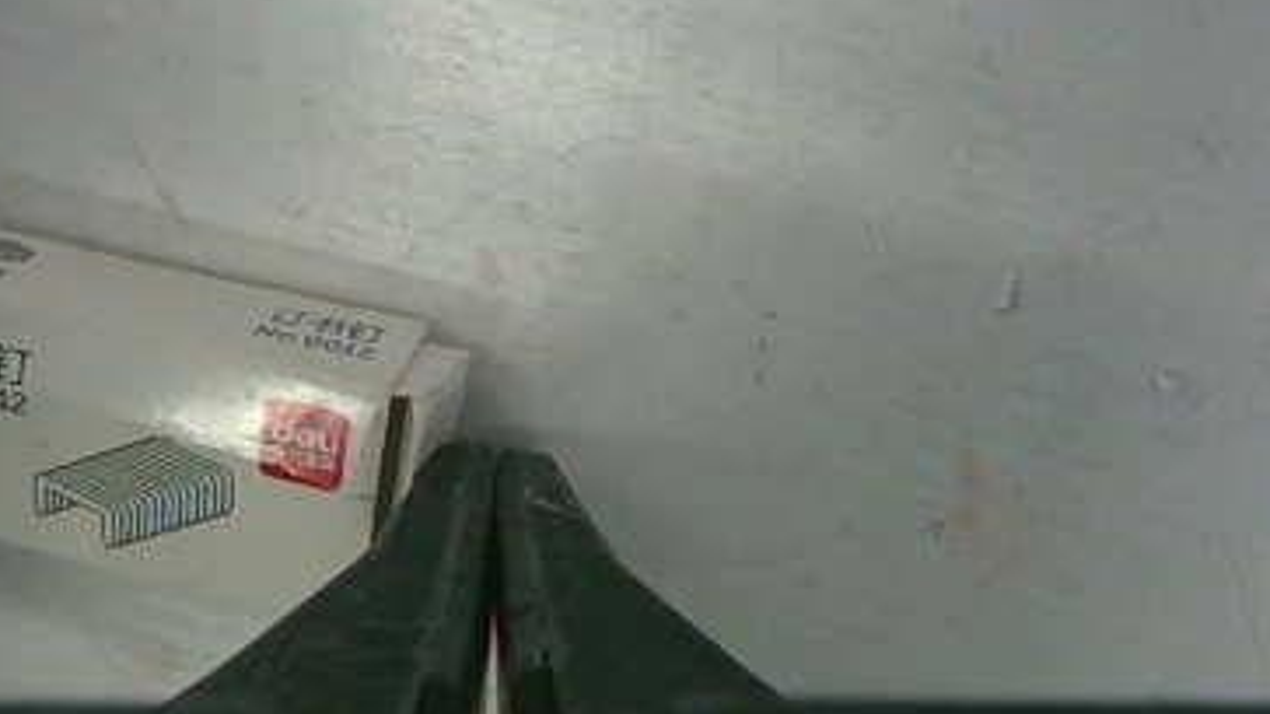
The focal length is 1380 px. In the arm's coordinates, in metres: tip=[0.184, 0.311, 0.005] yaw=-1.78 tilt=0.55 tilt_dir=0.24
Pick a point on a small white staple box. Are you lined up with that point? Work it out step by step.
Small white staple box: at (131, 414)
Going straight down, the gripper lands at: (494, 470)
Offset right in the picture: about -0.032 m
Offset up in the picture: about 0.012 m
Picture right, in the arm's axes = (cos(yaw), sin(yaw)) = (cos(-1.78), sin(-1.78)) = (-0.208, -0.978)
Picture up, in the arm's axes = (-sin(yaw), cos(yaw)) = (0.978, -0.208)
Move = offset right * picture right + offset up * picture up = -0.032 * (-0.208, -0.978) + 0.012 * (0.978, -0.208) = (0.018, 0.029) m
Target = tip + move = (0.184, 0.311) + (0.018, 0.029) = (0.202, 0.340) m
Distance to move = sqrt(0.018^2 + 0.029^2) = 0.034 m
Lined up (within 0.02 m)? 0.034 >= 0.02, so no
